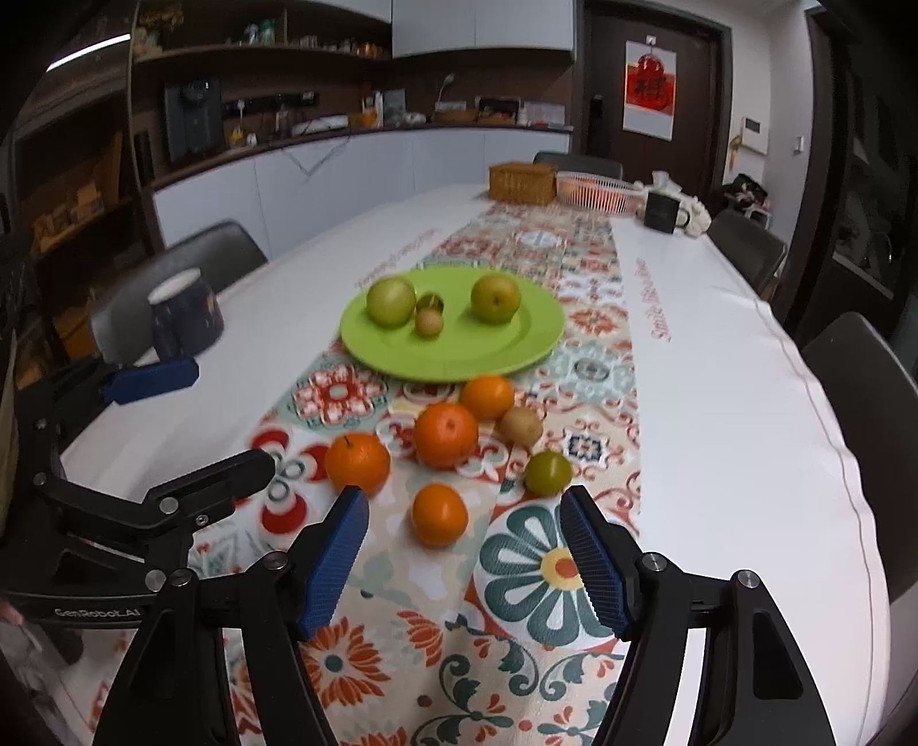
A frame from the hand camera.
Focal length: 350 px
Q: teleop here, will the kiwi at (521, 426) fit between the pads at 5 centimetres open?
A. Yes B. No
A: A
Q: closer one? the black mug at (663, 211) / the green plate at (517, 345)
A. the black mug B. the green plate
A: B
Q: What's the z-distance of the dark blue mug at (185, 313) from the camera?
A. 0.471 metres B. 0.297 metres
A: B
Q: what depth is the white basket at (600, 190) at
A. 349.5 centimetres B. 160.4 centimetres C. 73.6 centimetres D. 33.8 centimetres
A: C
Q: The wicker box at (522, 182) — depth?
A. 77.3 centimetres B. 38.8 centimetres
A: A
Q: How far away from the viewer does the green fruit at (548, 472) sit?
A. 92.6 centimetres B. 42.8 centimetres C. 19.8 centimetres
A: C
